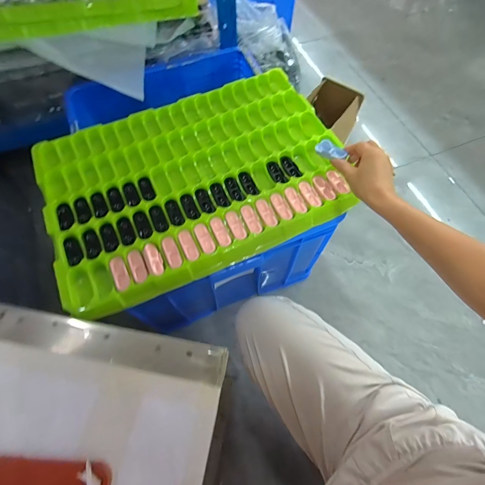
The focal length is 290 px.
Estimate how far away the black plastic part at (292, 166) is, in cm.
59.2
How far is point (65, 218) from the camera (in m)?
0.539
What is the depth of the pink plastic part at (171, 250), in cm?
50.8
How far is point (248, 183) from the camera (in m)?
0.572
